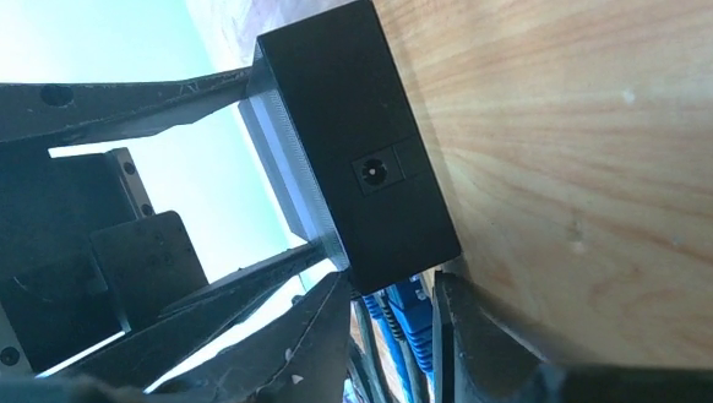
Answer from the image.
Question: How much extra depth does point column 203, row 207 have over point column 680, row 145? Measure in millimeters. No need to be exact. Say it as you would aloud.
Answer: seven hundred sixty millimetres

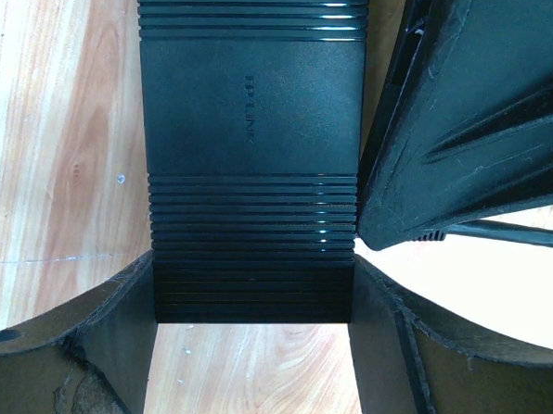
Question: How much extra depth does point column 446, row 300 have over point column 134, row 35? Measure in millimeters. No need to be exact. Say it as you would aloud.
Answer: forty-four millimetres

